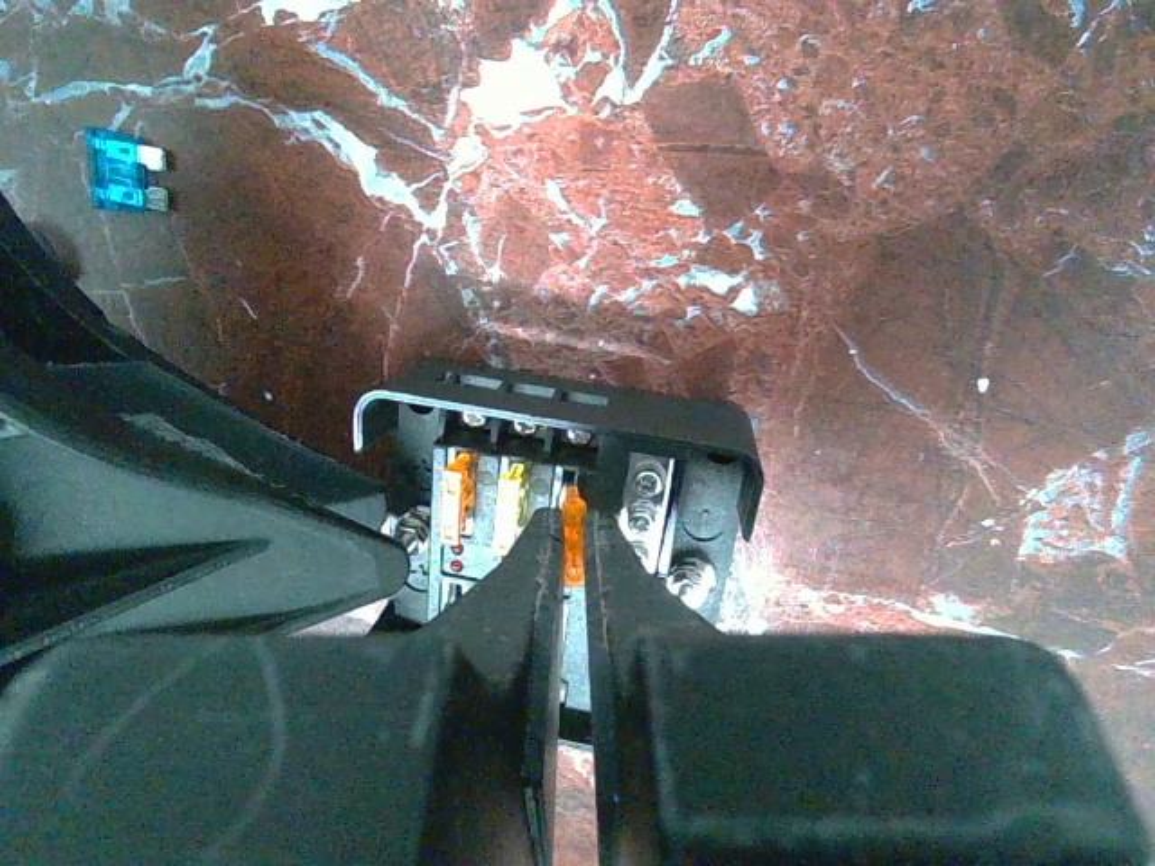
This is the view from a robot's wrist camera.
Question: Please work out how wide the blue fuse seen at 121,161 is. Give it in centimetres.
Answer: Around 2 cm

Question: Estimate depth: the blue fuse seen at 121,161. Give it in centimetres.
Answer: Around 17 cm

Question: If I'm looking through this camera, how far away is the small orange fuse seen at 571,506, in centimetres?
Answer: Around 15 cm

